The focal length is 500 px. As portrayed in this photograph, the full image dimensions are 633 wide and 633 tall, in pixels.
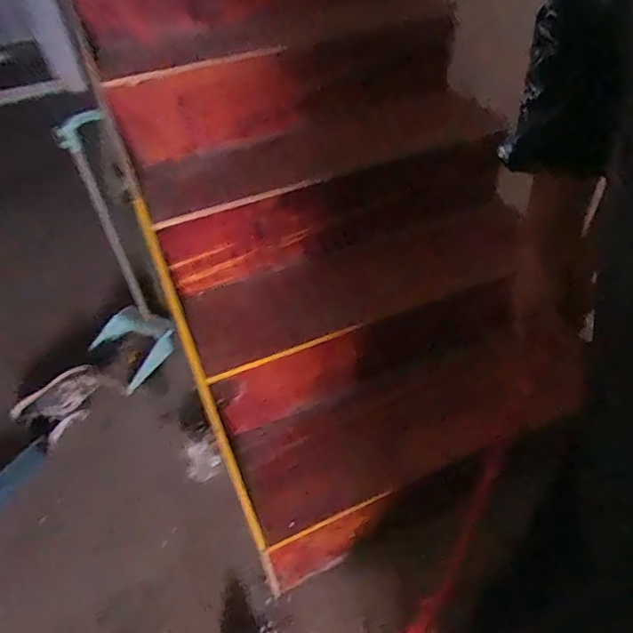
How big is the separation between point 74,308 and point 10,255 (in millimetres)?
263

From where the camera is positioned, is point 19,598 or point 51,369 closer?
point 19,598

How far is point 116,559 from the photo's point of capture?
1.185m

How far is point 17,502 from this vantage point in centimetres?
128.4

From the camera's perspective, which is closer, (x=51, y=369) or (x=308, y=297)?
(x=308, y=297)

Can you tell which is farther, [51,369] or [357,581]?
[51,369]

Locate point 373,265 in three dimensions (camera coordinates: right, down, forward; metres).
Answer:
(0.148, -0.132, 1.290)

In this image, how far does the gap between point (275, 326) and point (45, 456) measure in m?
0.758

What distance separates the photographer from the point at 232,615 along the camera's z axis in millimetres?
1047

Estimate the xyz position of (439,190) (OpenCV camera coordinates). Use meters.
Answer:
(0.313, -0.319, 1.269)

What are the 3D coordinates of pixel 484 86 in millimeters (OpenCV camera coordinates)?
(371, -509, 1107)

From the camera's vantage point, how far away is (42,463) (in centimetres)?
136.9

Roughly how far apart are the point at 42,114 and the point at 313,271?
694mm

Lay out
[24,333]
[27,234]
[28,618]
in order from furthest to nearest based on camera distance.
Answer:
[24,333] > [27,234] > [28,618]

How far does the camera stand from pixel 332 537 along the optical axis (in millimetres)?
1029

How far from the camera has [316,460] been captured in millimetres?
1092

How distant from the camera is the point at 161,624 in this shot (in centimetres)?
112.5

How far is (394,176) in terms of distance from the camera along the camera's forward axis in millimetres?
1168

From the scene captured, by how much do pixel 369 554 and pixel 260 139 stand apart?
1001 mm

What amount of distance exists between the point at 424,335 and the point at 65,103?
0.947 m

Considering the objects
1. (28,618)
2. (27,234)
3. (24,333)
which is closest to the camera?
(28,618)

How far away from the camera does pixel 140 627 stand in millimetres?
1112

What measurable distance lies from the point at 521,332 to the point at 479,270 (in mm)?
166
